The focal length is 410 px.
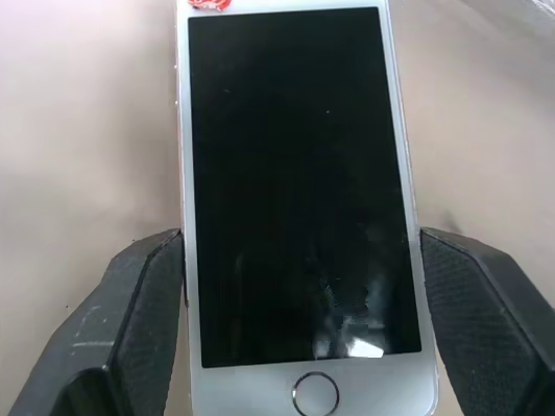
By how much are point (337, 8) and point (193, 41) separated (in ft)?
0.132

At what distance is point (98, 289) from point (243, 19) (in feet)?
0.266

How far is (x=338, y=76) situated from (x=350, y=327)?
6.4 centimetres

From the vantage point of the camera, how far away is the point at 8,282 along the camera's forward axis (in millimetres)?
100

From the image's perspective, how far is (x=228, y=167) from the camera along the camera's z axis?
10.2 cm

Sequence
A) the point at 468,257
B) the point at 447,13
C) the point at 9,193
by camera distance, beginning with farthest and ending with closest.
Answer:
the point at 447,13
the point at 9,193
the point at 468,257

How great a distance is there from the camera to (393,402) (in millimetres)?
93

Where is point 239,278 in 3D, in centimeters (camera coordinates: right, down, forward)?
(-0.9, 1.7, 9.5)

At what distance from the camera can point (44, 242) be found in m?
0.105

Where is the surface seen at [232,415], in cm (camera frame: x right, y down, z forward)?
(-1.0, 4.7, 8.9)

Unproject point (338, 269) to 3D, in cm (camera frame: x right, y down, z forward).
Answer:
(1.4, 1.5, 9.7)

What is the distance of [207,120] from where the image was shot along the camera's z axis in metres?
0.105

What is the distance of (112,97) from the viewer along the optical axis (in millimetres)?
121

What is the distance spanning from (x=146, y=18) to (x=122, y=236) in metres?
0.071

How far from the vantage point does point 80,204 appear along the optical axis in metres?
0.110

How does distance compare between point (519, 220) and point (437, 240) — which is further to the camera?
point (519, 220)

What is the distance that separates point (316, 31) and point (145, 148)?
0.057 metres

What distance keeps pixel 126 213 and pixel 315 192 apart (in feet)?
0.169

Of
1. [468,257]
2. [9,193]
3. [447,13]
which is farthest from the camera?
[447,13]

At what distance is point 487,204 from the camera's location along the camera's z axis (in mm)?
127

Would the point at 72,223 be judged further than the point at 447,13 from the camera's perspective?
No

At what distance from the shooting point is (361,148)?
106 millimetres

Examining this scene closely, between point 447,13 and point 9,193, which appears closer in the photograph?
point 9,193
